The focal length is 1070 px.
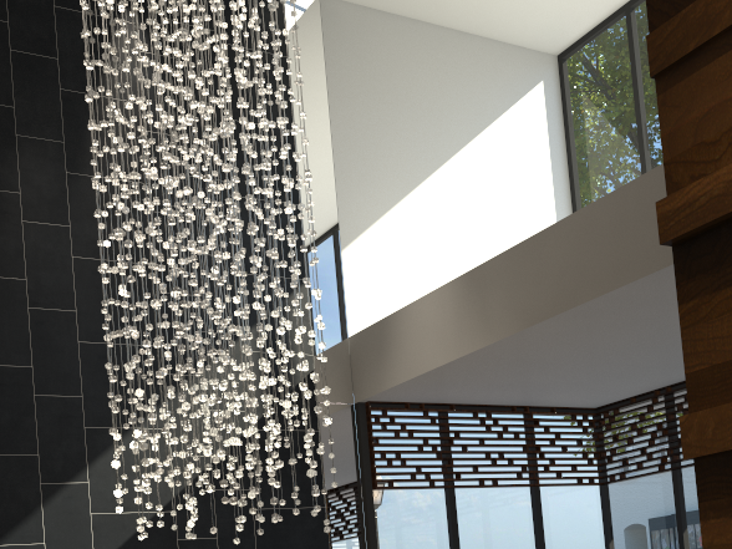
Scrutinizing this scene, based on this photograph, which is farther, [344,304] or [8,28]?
[344,304]

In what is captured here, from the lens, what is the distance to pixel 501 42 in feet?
32.0

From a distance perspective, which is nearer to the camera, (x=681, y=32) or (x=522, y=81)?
(x=681, y=32)

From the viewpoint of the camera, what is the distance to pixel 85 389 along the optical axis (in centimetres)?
710

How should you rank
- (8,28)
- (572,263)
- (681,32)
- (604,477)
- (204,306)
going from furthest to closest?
(604,477) > (8,28) > (204,306) > (572,263) > (681,32)

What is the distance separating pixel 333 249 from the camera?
8323 millimetres

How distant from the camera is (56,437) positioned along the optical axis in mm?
6909

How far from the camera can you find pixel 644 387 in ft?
27.1

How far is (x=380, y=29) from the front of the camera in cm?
915

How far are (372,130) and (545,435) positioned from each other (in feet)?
9.02

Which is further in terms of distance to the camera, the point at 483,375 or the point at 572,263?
the point at 483,375

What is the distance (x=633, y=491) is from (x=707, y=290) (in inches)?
309

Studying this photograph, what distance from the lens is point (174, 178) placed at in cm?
676

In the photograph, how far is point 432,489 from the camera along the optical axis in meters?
8.10

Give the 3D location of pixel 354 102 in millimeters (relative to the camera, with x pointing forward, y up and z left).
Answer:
(8816, 1257, 74)

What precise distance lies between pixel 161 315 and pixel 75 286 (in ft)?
1.88

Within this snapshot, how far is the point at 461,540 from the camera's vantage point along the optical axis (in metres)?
8.08

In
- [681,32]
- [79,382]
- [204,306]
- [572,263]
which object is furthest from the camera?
[79,382]

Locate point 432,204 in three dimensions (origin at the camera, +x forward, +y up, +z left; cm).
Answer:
(891, 53, -54)

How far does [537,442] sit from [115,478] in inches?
137

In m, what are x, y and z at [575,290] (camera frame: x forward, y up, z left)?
(5.89, -0.08, -1.13)

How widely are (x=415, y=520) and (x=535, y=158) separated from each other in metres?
3.41

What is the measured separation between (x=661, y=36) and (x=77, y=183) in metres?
6.67
